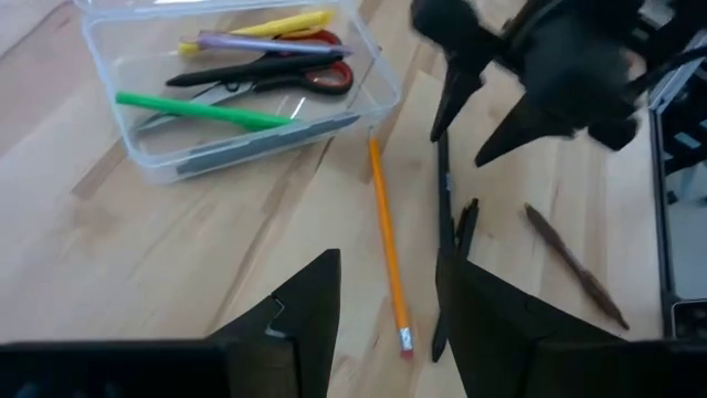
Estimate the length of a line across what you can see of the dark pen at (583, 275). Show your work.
Actual size ≈ 14.3 cm
Edge pixels: (525, 206), (628, 329)
Apparent size = √((628 − 525)² + (329 − 206)²) = 160 px
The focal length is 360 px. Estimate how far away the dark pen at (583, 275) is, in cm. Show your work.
Distance from the camera = focal length × actual size ÷ apparent size = 360 × 14.3 ÷ 160 = 32.2 cm
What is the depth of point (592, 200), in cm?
37.9
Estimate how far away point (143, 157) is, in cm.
24.4
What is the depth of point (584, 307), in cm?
32.1
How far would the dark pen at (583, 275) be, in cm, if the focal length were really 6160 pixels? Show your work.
Distance from the camera = focal length × actual size ÷ apparent size = 6160 × 14.3 ÷ 160 = 550.5 cm
